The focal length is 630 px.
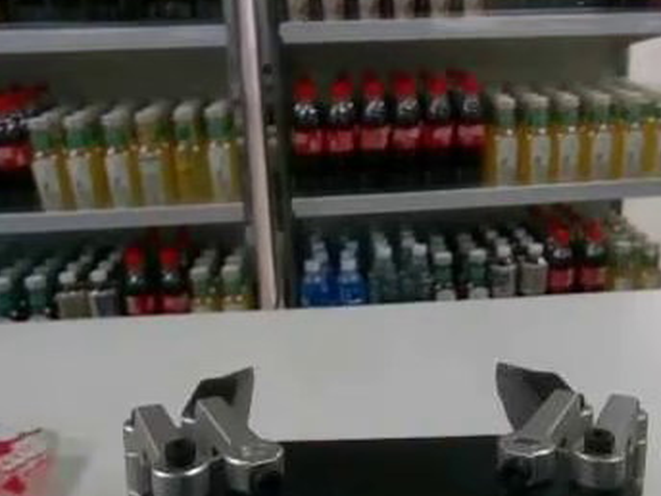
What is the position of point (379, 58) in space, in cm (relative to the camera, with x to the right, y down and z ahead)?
(12.7, -47.5, 160.7)

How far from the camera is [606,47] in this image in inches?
64.65

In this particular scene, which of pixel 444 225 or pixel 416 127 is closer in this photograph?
pixel 416 127

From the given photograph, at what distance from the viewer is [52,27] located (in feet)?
4.424

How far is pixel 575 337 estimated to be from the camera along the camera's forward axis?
0.503 meters

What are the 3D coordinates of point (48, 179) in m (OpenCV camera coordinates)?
(-0.587, -0.141, 1.392)

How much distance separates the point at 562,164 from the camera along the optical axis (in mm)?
1377

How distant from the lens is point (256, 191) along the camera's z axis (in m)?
1.281

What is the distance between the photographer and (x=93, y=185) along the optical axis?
1.394 metres

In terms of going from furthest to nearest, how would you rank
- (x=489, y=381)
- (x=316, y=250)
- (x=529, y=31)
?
(x=316, y=250) > (x=529, y=31) > (x=489, y=381)

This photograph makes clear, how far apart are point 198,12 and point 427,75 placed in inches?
21.82

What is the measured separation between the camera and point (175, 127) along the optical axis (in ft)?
4.595

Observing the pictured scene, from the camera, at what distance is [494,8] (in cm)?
135.5

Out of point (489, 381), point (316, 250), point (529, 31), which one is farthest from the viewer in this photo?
point (316, 250)

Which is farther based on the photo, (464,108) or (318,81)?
(318,81)

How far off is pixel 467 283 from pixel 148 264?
2.402ft

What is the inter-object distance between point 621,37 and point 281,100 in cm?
95.2

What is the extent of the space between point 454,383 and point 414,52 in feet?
4.279

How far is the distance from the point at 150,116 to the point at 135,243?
0.332 metres

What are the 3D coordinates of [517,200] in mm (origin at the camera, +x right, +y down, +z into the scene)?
(419, -104, 1378)

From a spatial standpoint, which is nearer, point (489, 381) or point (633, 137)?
point (489, 381)

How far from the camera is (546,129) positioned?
136.2 cm

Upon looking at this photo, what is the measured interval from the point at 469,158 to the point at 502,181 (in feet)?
0.294
